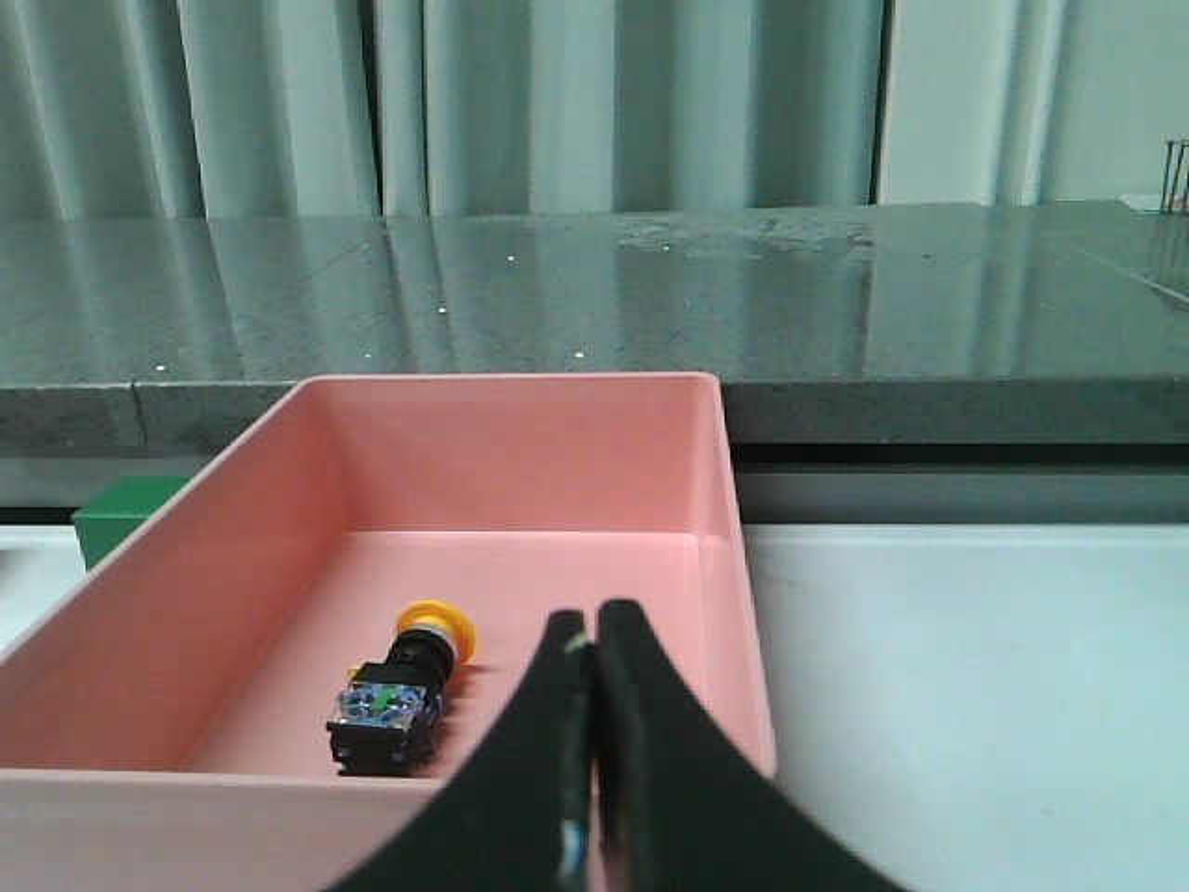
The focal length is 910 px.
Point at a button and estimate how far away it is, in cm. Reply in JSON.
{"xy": [407, 681], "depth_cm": 37.4}
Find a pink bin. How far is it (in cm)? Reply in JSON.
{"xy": [558, 398], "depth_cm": 50.7}
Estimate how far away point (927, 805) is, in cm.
33.9
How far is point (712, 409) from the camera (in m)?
0.468
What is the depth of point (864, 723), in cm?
38.1
